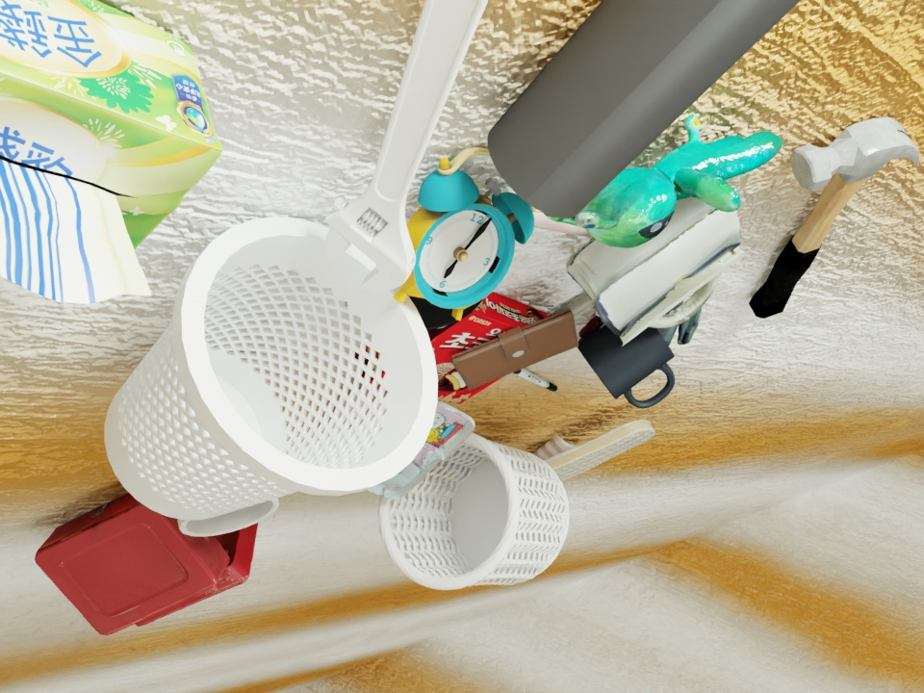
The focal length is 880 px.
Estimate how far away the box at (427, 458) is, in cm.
97.1
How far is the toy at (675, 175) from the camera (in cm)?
67.5
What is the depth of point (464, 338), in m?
0.842
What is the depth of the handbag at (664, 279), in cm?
81.2
